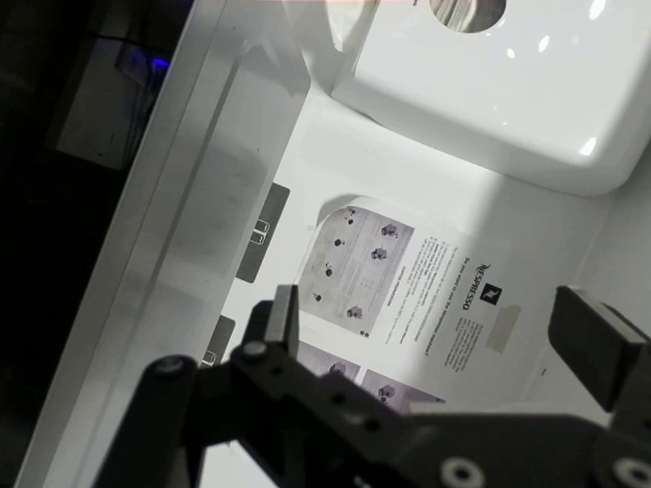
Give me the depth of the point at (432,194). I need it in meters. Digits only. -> 0.690
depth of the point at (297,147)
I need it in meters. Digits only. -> 0.686
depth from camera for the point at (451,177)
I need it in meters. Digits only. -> 0.687
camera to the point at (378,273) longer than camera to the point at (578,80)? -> Yep.
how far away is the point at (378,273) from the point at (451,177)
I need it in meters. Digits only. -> 0.167
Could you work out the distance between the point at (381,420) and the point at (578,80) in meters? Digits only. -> 0.557
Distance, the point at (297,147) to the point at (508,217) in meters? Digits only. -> 0.311
